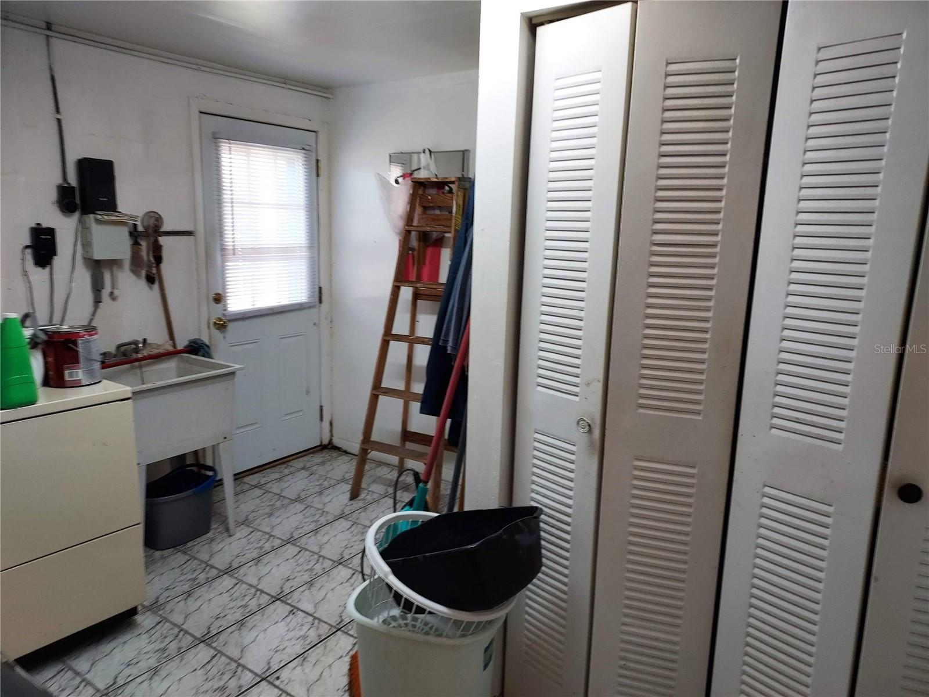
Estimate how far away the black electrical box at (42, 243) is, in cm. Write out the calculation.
Opposite edges: (41, 224), (41, 268)
True size ≈ 19.3 cm
Size in pixels = 268 − 224 = 44 px
Focal length ≈ 640 px
Distance from the camera = focal length × true size / size in pixels = 640 × 19.3 / 44 = 280.7 cm
